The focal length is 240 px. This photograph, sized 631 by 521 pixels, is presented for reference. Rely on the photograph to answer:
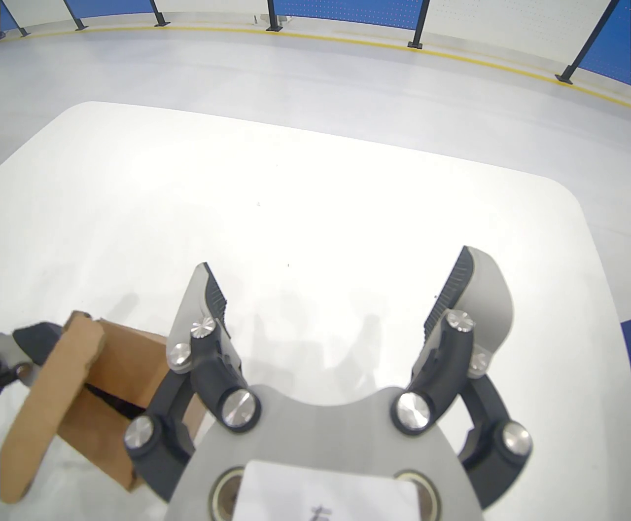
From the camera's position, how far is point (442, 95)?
1811 mm

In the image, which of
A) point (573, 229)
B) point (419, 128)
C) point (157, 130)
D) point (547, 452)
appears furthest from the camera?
point (419, 128)

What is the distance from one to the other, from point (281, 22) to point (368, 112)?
1.924m

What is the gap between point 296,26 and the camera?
248.5 cm

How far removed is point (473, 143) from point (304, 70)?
1487 mm

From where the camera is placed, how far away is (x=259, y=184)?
0.349 m

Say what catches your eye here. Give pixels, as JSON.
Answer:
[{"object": "carton", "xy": [122, 366]}]

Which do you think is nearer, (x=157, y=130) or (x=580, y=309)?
(x=580, y=309)

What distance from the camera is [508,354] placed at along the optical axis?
0.235 m

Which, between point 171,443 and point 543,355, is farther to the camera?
point 543,355

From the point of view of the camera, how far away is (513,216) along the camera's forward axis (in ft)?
1.086

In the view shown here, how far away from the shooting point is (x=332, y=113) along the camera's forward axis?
1650 millimetres

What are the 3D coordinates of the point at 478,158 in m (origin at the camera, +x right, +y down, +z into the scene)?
(0.962, -0.542, 1.445)

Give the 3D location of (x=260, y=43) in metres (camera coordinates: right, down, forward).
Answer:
(-0.619, -2.029, 2.282)

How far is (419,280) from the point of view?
27.5 cm

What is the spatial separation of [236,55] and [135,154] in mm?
2435

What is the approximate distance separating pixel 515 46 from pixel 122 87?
133.47 inches

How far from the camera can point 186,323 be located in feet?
0.277
